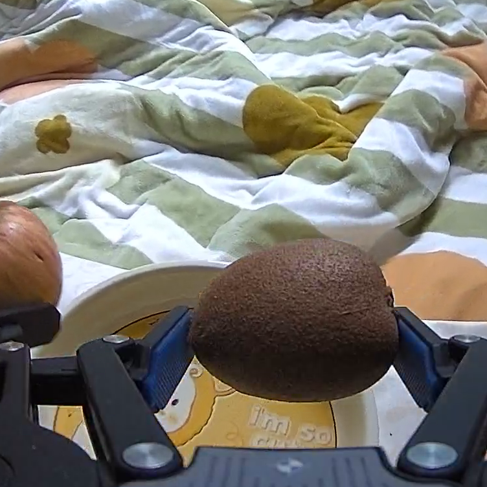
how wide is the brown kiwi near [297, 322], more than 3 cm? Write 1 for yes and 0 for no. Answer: 1
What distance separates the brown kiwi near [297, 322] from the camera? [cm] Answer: Approximately 11.3 cm
